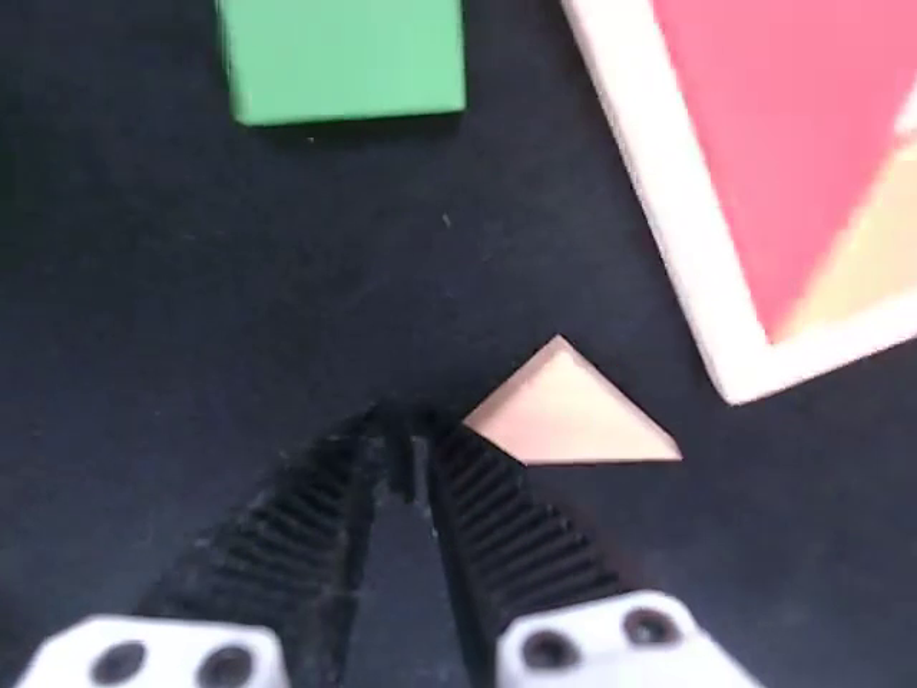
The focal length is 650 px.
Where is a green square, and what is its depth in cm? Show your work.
Location: (307, 60)
Edge pixels: (228, 62), (463, 62)
Size in pixels = 463 − 228 = 235 px
True size ≈ 3.5 cm
Distance = focal length × true size ÷ size in pixels = 650 × 3.5 ÷ 235 = 9.7 cm
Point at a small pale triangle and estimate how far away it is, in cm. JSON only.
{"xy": [555, 412], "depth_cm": 12.9}
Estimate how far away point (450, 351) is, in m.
0.127
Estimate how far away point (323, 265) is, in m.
0.120
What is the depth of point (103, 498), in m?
0.145
